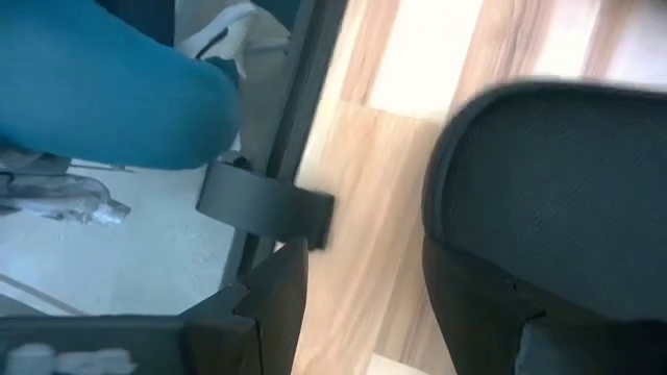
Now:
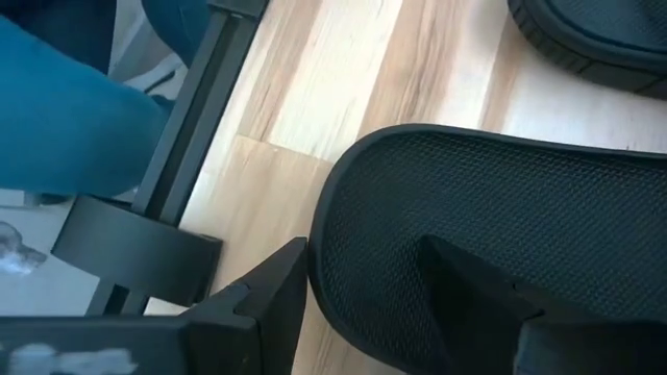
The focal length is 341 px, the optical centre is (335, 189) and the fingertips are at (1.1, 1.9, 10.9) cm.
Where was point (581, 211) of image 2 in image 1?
out of view
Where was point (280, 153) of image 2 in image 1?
[381, 116]
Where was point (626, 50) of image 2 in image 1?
out of view
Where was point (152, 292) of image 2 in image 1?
[276, 238]
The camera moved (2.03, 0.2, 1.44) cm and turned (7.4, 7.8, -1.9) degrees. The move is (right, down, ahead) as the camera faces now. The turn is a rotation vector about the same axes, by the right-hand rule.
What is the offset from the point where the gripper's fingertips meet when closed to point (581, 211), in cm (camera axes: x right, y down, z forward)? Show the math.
In image 1: out of view, so can't triangulate
Depth ~ 10.7 cm
Right of the camera = (x - centre x) * depth / focal length = (581 - 335) * 10.7 / 341 = 7.7 cm
Down from the camera = (y - centre y) * depth / focal length = (211 - 189) * 10.7 / 341 = 0.7 cm
Offset = (right, down, depth) - fingertips = (7.7, 0.7, 10.7) - (1.1, 1.9, 10.9) = (6.6, -1.2, -0.2) cm
Is that point where the fingertips would close? no
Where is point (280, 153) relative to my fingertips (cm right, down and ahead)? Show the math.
In image 1: (381, 116)
Lens distortion: small
Without the rotation = (381, 116) rotated by (-7.4, -7.8, 1.9) degrees = (335, 162)
Parallax in x = 335 - 280 = 55 px
Pixels from centre = 335 - 335 = 0 px
Depth = (focal length * move right - pixels from centre * move ahead) / parallax = (341 * 2.03 - 0 * 1.44) / 55 = (692.23 - 0) / 55 = 692.23 / 55 = 12.6 cm
Right of the camera = (x - centre x) * depth / focal length = (280 - 335) * 12.6 / 341 = -2.0 cm
Down from the camera = (y - centre y) * depth / focal length = (153 - 189) * 12.6 / 341 = -1.3 cm
Offset = (right, down, depth) - fingertips = (-2.0, -1.3, 12.6) - (1.1, 1.9, 10.9) = (-3.1, -3.2, 1.7) cm
Is that point where the fingertips would close? no
